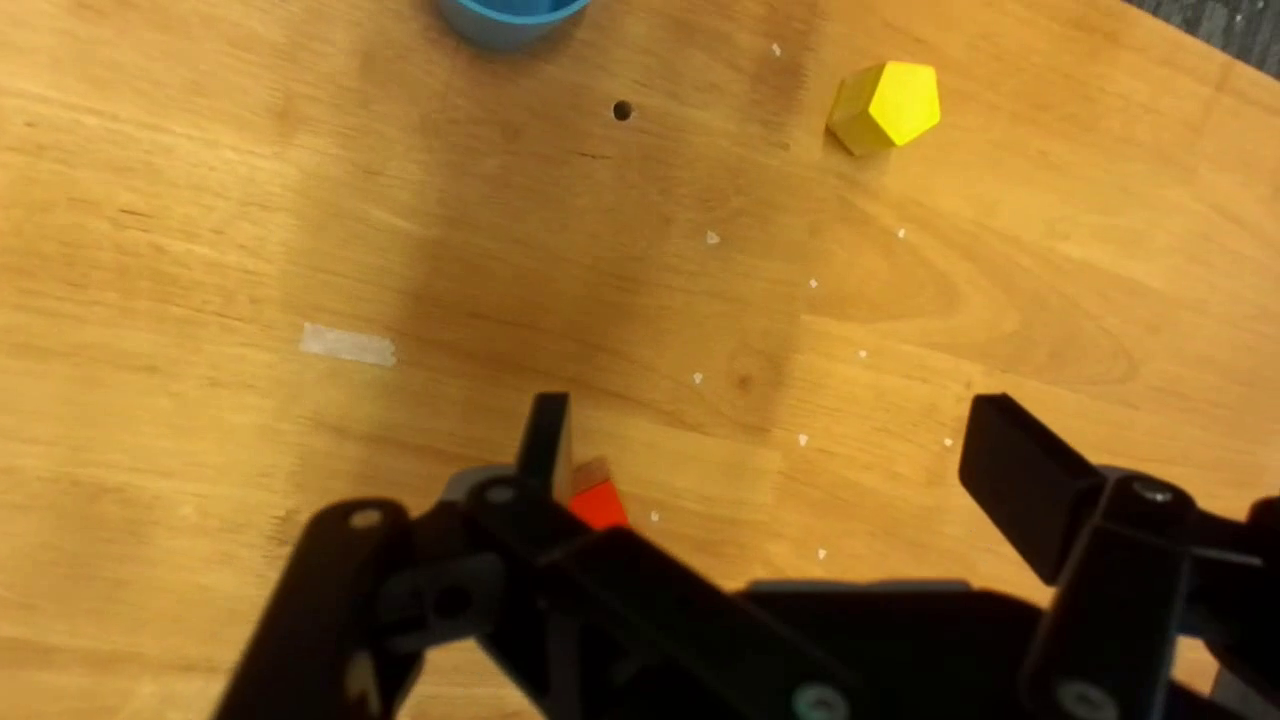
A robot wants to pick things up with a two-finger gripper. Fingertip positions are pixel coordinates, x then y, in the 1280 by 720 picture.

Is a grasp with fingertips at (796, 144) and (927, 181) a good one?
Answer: No

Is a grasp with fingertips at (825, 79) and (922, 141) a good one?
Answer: Yes

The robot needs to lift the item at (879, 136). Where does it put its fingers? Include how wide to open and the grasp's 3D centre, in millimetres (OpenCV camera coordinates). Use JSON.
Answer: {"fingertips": [[855, 53], [886, 169]], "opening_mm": 61, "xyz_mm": [119, -130, 381]}

